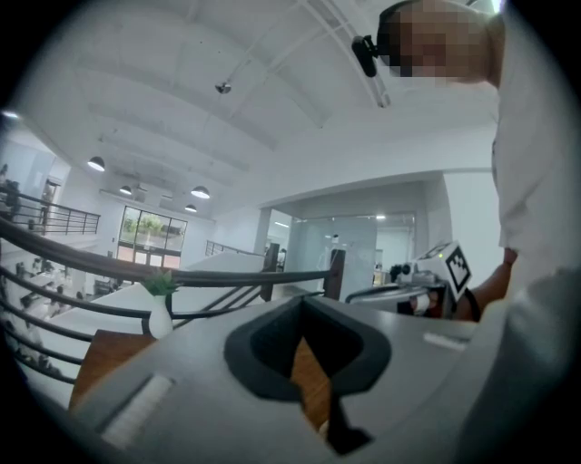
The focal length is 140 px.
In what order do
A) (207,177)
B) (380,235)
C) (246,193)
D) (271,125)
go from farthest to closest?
(207,177)
(246,193)
(380,235)
(271,125)

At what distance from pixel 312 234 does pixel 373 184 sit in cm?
357.1

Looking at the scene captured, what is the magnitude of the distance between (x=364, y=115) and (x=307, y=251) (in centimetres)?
462.3

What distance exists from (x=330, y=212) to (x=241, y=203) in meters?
3.17

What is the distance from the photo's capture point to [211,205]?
22.841ft

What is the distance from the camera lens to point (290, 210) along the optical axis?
17.415 feet

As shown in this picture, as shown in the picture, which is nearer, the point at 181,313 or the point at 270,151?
the point at 181,313

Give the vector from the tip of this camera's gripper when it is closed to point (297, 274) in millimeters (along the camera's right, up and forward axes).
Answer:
(24, -412, 1292)

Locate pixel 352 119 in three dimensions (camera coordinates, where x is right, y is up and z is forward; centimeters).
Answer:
(116.7, 223.2, 216.7)

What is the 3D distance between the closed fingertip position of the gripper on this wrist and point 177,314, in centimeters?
99.8

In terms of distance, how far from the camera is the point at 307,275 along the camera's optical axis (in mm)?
1525

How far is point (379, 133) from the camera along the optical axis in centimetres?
178.4

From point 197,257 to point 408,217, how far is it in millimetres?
9527

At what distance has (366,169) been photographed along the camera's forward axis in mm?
1881

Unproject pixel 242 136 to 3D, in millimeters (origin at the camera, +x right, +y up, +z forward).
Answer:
(-1496, 2741, 3384)

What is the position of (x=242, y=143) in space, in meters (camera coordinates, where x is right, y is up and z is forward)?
(-1.589, 2.686, 3.668)

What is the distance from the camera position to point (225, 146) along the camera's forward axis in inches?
148.58

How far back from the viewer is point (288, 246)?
5.41m

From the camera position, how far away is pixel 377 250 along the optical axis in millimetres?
3895

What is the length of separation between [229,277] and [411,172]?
235.5 centimetres

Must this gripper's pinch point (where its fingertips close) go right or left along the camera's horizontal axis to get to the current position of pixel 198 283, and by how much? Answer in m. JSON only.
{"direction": "left", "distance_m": 0.586}

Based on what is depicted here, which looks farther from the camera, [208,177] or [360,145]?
[208,177]

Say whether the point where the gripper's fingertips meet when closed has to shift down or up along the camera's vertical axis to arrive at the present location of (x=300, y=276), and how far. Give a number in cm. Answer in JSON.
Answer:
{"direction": "down", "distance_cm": 45.1}

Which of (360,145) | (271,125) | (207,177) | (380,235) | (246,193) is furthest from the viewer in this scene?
(207,177)

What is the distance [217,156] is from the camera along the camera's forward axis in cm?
406.9

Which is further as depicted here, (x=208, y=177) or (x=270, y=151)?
(x=208, y=177)

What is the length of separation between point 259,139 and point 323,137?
1912 mm
